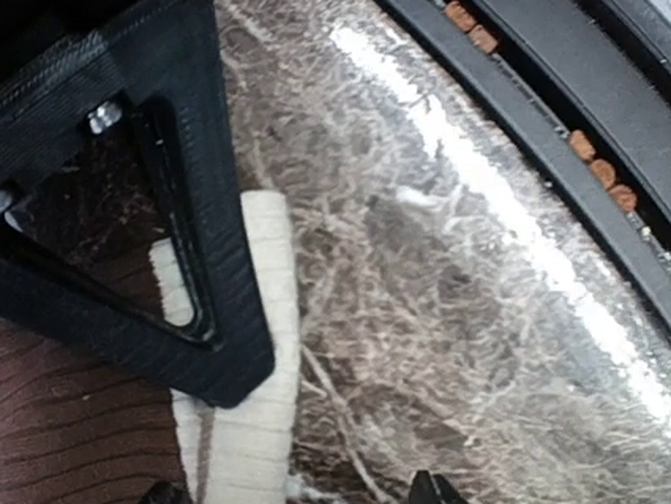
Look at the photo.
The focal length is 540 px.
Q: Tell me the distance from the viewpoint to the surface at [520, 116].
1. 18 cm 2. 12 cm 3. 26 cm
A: 2.
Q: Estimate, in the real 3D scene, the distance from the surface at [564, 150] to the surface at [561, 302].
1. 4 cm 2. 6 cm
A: 1.
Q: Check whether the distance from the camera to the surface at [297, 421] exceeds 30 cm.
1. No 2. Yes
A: 1.
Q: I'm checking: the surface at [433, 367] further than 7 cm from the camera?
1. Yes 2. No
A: 1.
